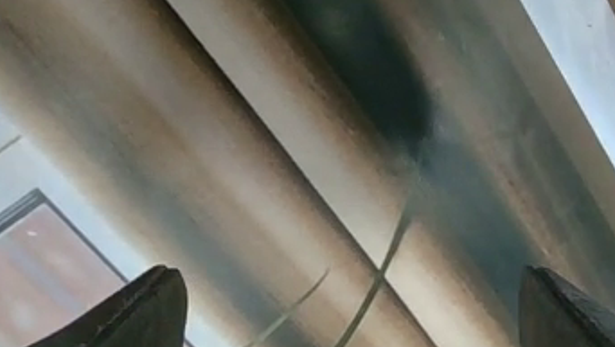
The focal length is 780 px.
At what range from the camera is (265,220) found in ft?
0.62

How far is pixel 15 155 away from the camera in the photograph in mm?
178

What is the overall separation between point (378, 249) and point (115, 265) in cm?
6.4

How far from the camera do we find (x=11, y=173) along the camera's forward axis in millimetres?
179

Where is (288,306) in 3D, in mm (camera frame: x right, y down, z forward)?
(-5, 34, 200)

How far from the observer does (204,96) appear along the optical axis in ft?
0.58

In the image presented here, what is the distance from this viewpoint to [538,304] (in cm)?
12.8

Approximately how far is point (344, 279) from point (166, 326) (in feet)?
0.24

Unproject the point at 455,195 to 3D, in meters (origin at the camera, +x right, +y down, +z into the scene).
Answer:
(0.037, 0.005, 0.193)

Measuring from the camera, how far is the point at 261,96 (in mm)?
178

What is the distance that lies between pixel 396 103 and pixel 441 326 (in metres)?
0.07

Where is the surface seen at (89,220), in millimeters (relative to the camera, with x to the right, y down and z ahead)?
(-51, 11, 185)

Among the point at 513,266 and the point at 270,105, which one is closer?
the point at 270,105

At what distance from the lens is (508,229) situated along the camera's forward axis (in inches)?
7.78

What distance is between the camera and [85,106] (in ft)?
0.57

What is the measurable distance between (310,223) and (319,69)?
0.04 m

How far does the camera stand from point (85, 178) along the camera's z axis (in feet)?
0.59

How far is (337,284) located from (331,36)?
2.52 inches

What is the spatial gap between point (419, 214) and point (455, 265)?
18 millimetres

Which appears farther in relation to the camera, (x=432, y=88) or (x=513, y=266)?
(x=513, y=266)
